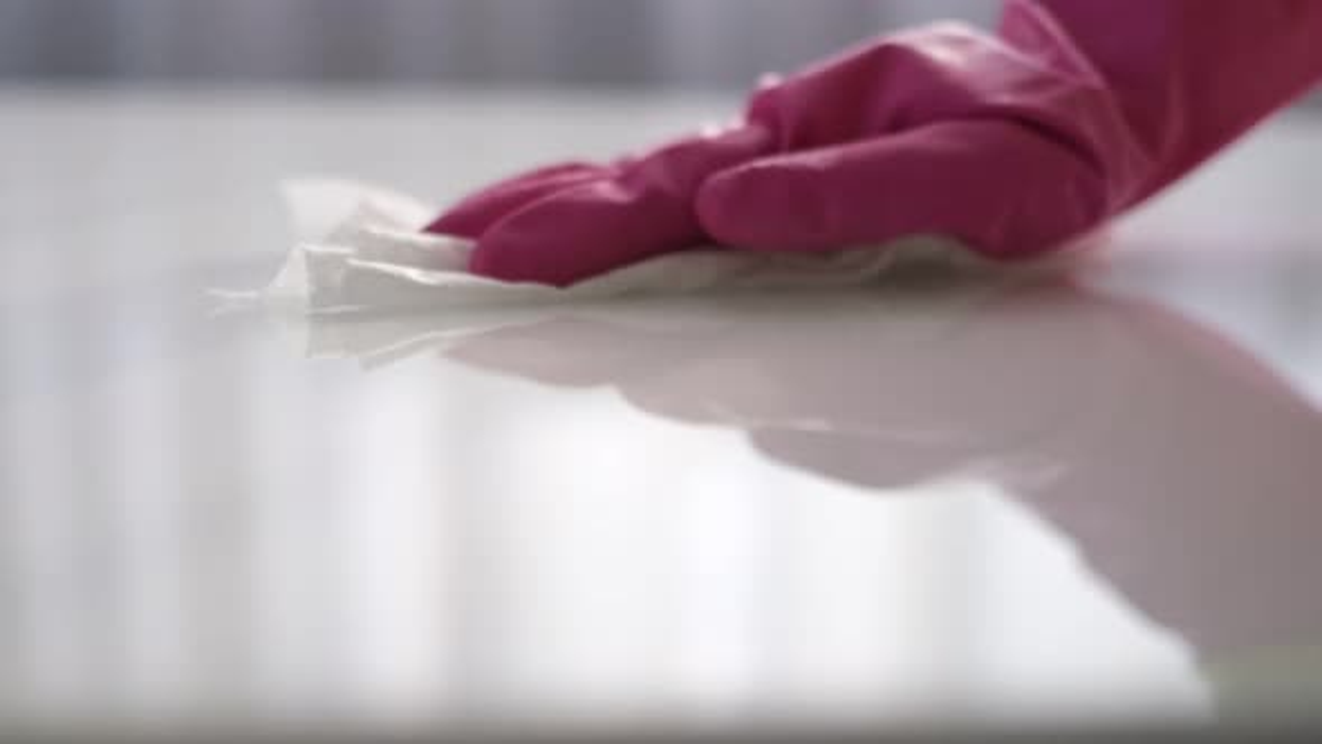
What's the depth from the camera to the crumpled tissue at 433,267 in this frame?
0.678 m.
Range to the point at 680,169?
0.678 m.
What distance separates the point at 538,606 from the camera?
0.463 m.
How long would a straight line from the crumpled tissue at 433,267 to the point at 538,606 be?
0.229 m.
